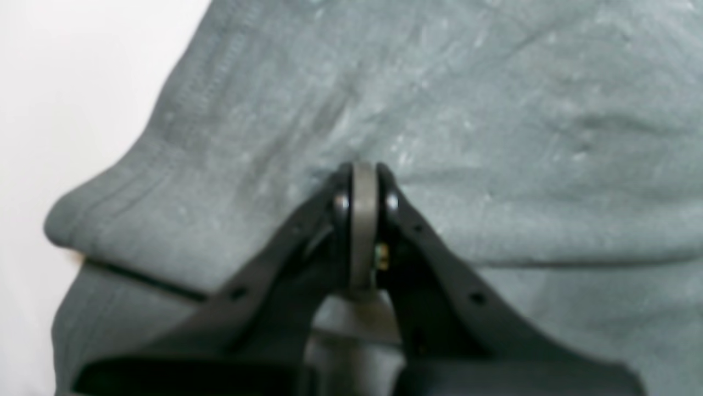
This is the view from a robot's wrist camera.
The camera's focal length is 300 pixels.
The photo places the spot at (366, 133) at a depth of 14.7 cm.
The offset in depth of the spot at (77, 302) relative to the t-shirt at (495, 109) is -3.6 cm.
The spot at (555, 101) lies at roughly 15.2 cm from the camera.
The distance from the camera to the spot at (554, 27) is 15.6 cm.
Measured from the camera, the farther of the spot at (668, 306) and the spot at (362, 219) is the spot at (668, 306).
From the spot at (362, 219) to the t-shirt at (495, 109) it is 10.1 cm.
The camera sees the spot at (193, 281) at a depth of 11.9 cm.
